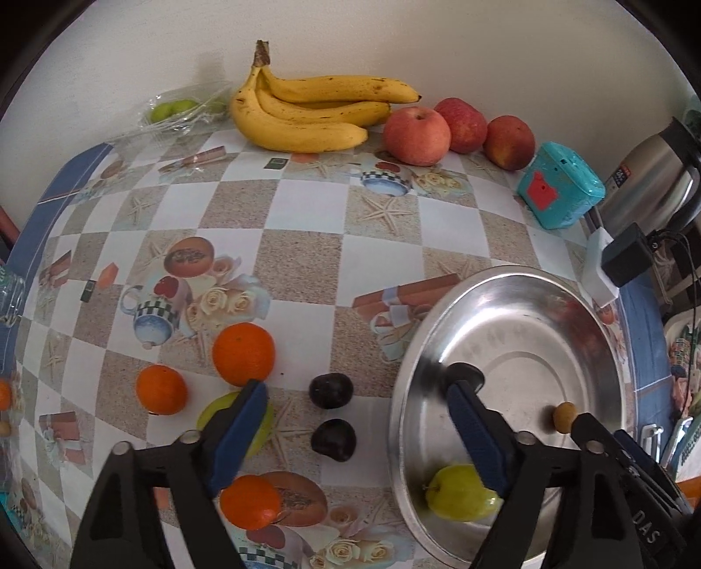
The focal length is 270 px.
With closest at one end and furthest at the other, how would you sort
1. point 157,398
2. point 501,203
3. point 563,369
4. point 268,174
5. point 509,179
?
point 157,398
point 563,369
point 268,174
point 501,203
point 509,179

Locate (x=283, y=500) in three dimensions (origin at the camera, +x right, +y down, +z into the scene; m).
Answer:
(-0.046, 0.124, 0.137)

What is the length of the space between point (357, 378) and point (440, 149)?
0.233 metres

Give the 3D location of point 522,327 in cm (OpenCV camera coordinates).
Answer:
(14.2, 1.6, 19.7)

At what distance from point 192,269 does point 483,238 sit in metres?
0.261

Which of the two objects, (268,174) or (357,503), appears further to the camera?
(268,174)

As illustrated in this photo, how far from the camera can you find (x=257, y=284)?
19.2 centimetres

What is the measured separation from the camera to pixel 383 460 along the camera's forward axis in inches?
6.03

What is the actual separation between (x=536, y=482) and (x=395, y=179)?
266 millimetres

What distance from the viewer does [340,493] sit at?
0.466 feet

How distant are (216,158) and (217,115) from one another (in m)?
0.086

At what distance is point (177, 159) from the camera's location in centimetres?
25.0

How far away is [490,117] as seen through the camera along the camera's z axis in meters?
0.297

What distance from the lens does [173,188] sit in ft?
0.734

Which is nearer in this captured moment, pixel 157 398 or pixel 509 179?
pixel 157 398

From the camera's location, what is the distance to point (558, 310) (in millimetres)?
190

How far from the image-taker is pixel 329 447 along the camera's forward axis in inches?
5.43

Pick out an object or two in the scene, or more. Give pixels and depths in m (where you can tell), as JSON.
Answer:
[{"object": "steel bowl", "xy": [583, 315], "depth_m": 0.179}, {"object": "dark plum", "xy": [467, 374]}, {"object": "green apple", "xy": [207, 414]}, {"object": "teal box", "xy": [561, 191], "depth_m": 0.205}, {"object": "steel flask", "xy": [653, 184]}]
